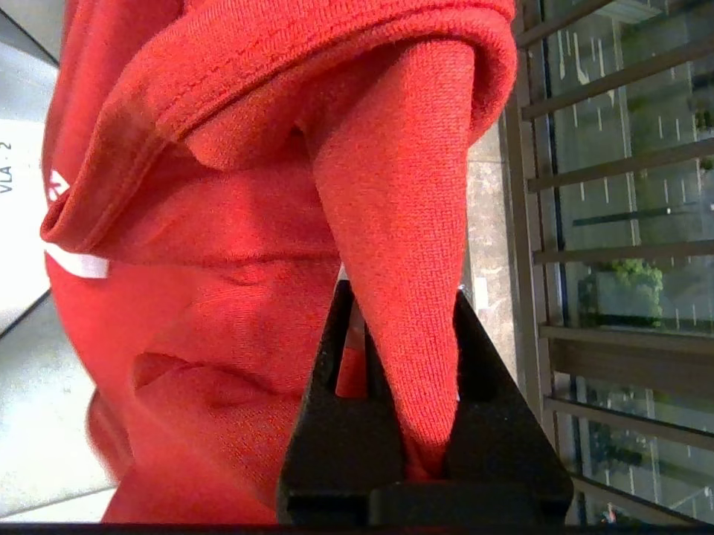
Q1. Tell me the distance from the viewpoint to pixel [20, 212].
A. 58.1cm B. 83.6cm
A1. A. 58.1cm

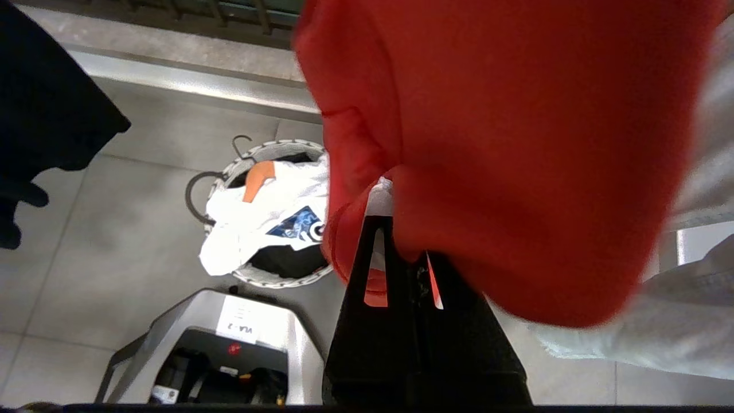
Q2. Tell me the distance from the viewpoint to the white cloth @ [269, 206].
A. 82.3cm B. 46.1cm
A2. A. 82.3cm

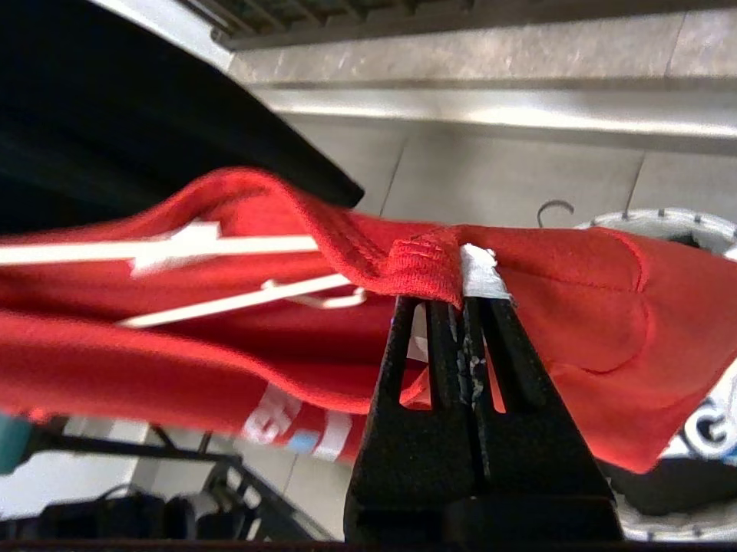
Q3. Tell me the distance from the viewpoint to pixel [631, 199].
A. 183.3cm B. 87.7cm C. 799.7cm D. 382.8cm
A3. B. 87.7cm

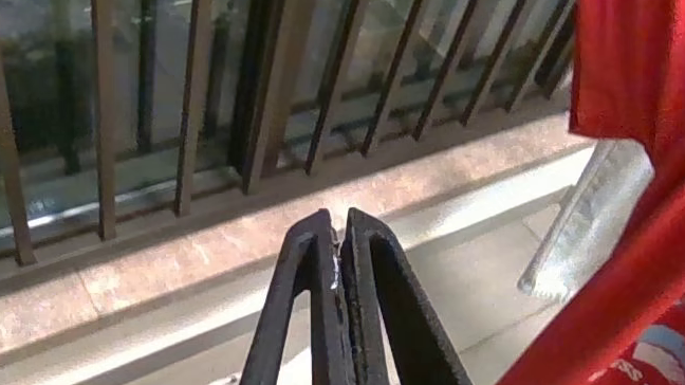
Q4. Tell me the distance from the viewpoint to pixel [86, 378].
A. 106.6cm B. 186.5cm
A4. A. 106.6cm

